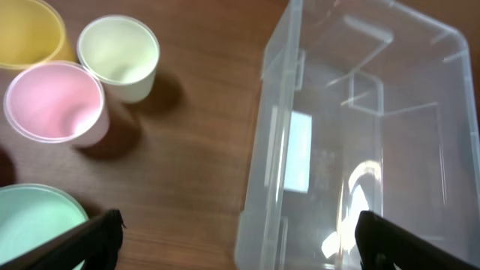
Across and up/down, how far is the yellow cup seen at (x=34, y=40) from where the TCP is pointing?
Left 23.8 centimeters; up 4.8 centimeters.
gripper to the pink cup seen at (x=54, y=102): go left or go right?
Left.
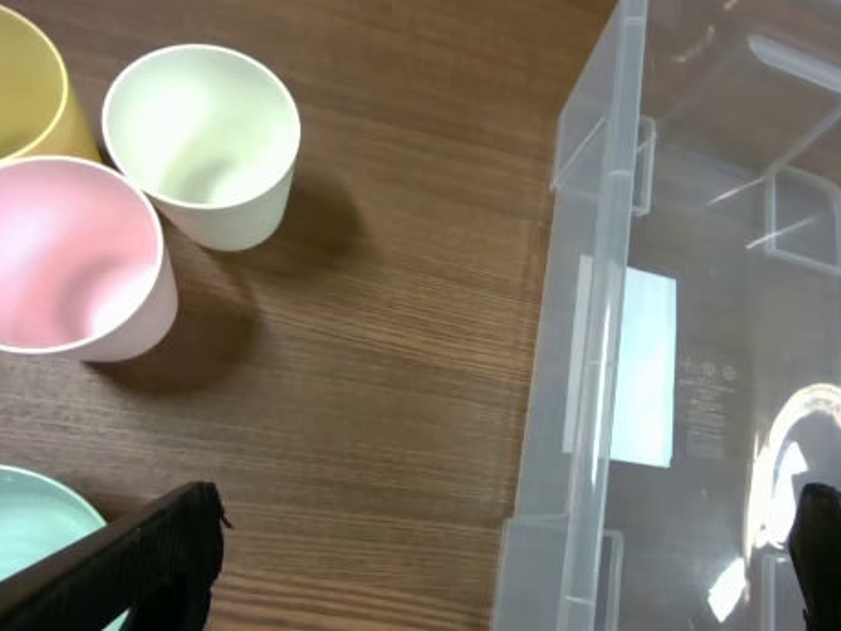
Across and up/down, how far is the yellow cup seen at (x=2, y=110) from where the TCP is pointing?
Left 24.4 centimeters; up 3.0 centimeters.
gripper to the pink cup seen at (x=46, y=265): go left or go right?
Left.
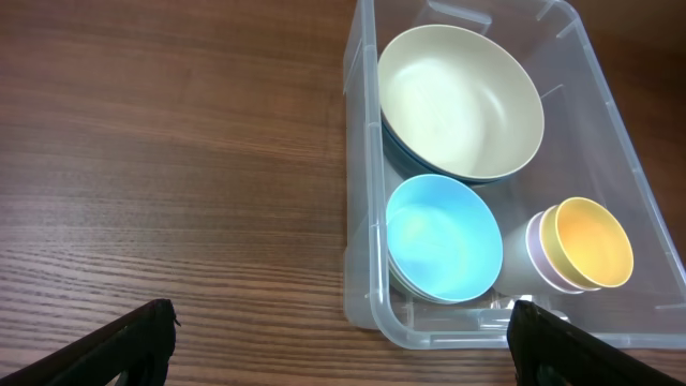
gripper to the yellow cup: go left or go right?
Right.
